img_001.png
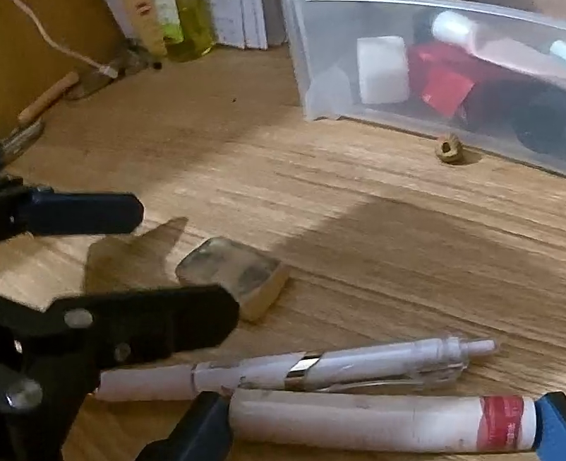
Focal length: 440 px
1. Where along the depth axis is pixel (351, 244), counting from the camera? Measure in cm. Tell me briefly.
Pixel (351, 244) has a depth from the camera of 16.9 cm.
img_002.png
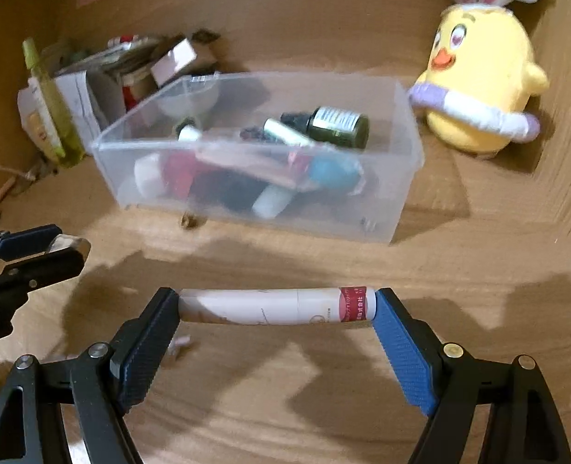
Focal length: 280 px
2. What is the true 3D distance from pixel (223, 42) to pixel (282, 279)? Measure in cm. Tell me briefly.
As the crow flies, pixel (223, 42) to pixel (282, 279) is 36.4 cm.
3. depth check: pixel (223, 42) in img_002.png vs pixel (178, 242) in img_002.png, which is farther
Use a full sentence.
Of pixel (223, 42) in img_002.png and pixel (178, 242) in img_002.png, the more distant from the viewpoint is pixel (223, 42) in img_002.png.
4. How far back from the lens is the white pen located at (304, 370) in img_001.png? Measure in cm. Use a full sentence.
The picture puts the white pen located at (304, 370) in img_001.png at a depth of 12.2 cm.
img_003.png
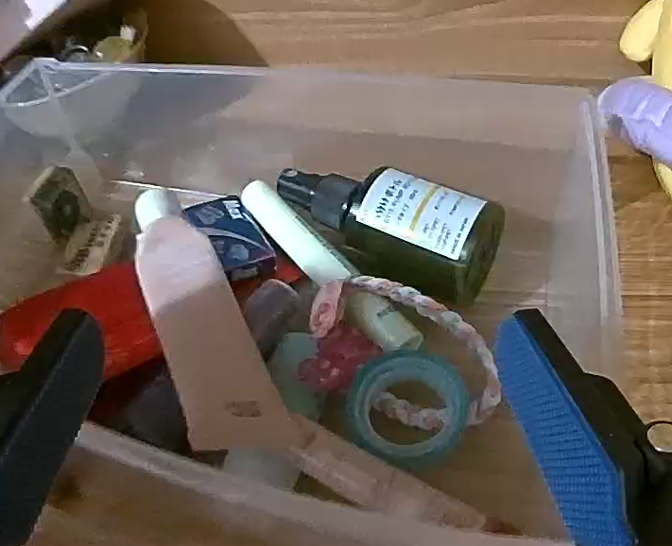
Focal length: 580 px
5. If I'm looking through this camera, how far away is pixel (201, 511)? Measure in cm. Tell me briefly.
The distance between the lens and pixel (201, 511) is 18.8 cm.
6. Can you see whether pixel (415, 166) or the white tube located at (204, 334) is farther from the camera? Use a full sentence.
Ranking pixel (415, 166) and the white tube located at (204, 334) by depth, the farther comes out as pixel (415, 166).
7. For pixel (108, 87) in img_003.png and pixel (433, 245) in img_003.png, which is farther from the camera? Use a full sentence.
Of pixel (108, 87) in img_003.png and pixel (433, 245) in img_003.png, the camera is farther from pixel (108, 87) in img_003.png.
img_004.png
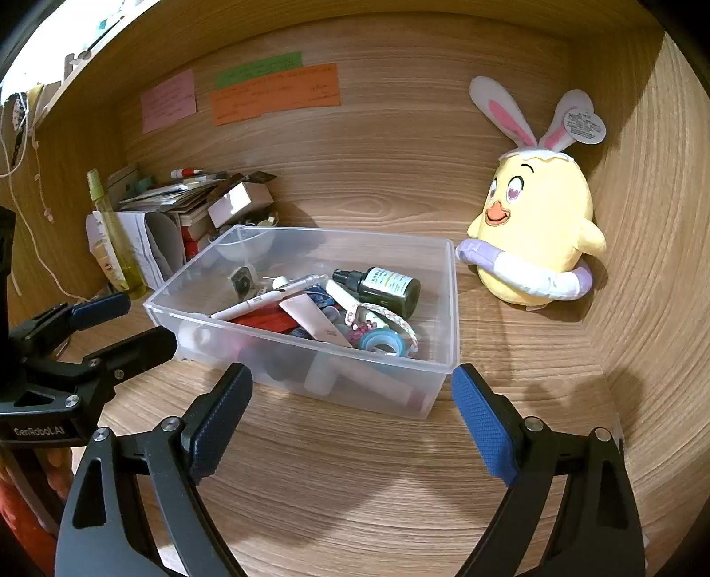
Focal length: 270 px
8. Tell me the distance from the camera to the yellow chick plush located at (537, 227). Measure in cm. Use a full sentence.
In this image, the depth of the yellow chick plush located at (537, 227) is roughly 20.4 cm.
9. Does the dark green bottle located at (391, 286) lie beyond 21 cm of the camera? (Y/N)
Y
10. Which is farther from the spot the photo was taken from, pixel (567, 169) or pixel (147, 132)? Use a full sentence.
Depth comparison of pixel (567, 169) and pixel (147, 132): the farther is pixel (147, 132).
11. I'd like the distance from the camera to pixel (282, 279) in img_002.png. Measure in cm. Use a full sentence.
Looking through the camera, pixel (282, 279) in img_002.png is about 18.7 cm away.
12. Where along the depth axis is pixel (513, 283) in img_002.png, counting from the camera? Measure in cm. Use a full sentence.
Measured from the camera, pixel (513, 283) in img_002.png is 16.0 cm away.
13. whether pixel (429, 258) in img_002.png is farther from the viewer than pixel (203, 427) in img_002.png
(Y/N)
Y
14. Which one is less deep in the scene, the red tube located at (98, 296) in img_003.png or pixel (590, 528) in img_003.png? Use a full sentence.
Comparing the red tube located at (98, 296) in img_003.png and pixel (590, 528) in img_003.png, the smaller distance from the camera belongs to pixel (590, 528) in img_003.png.
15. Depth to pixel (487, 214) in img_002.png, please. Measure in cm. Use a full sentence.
The picture puts pixel (487, 214) in img_002.png at a depth of 21.0 cm.
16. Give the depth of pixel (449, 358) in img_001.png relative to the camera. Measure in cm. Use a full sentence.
The estimated depth of pixel (449, 358) in img_001.png from the camera is 11.5 cm.
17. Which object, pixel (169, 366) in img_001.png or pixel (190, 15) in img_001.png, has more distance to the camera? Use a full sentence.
Between pixel (190, 15) in img_001.png and pixel (169, 366) in img_001.png, the one that lies farther from the camera is pixel (190, 15) in img_001.png.
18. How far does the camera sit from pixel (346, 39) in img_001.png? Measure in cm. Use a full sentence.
Relative to the camera, pixel (346, 39) in img_001.png sits at a depth of 19.7 cm.
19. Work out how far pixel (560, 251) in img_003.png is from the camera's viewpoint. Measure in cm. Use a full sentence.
The range from the camera to pixel (560, 251) in img_003.png is 23.1 cm.
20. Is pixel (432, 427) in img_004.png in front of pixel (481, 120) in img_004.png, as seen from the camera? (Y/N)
Y
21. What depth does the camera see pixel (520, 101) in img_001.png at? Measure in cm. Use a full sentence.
By my estimate, pixel (520, 101) in img_001.png is 16.2 cm from the camera.
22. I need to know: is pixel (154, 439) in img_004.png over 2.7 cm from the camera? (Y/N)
Y
